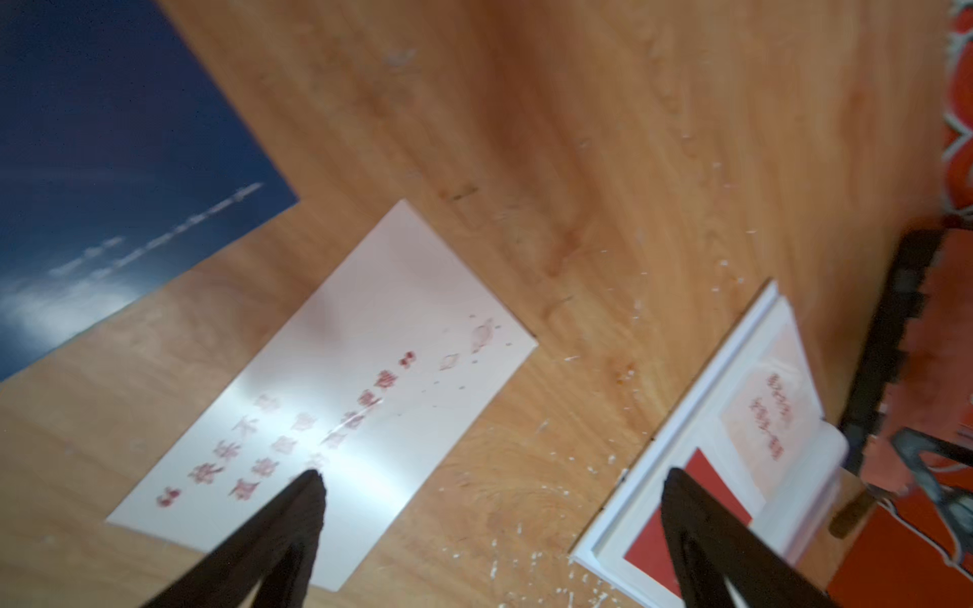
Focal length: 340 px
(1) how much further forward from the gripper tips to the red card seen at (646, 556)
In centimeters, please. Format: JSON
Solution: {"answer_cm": 8.4}
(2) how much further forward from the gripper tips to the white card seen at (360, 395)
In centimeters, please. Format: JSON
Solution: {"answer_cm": 4.6}
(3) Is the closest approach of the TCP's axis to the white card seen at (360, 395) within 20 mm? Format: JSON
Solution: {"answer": false}
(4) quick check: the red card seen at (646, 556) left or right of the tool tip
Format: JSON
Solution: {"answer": "right"}
